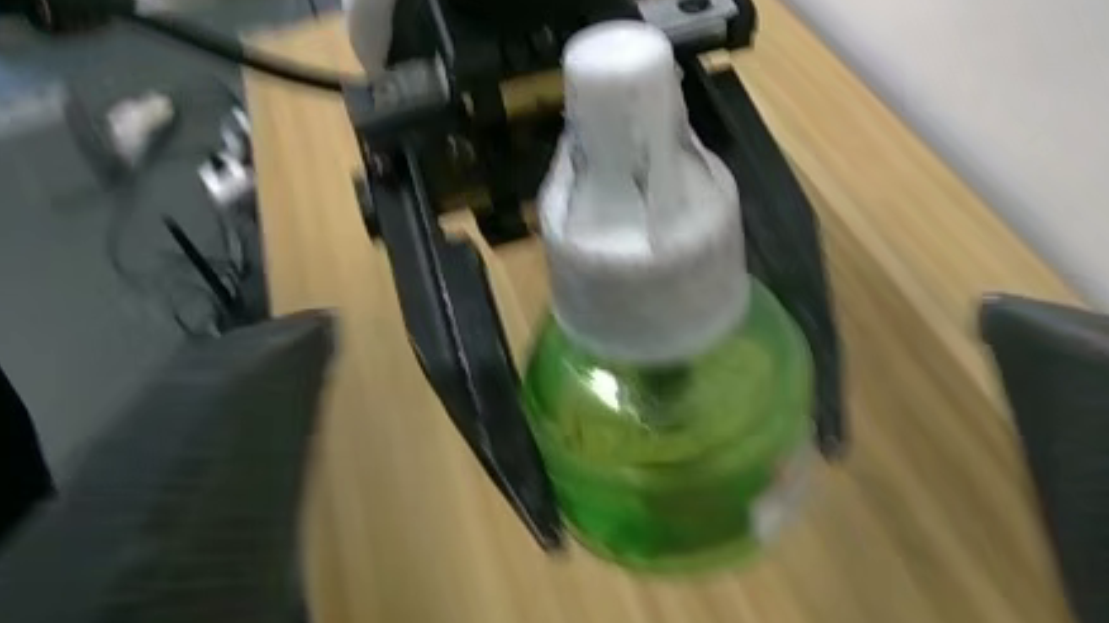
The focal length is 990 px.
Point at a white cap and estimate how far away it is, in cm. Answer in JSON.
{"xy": [639, 206], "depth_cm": 12.1}
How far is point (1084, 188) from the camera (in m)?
0.426
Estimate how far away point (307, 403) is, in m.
0.098
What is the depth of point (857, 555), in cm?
31.0
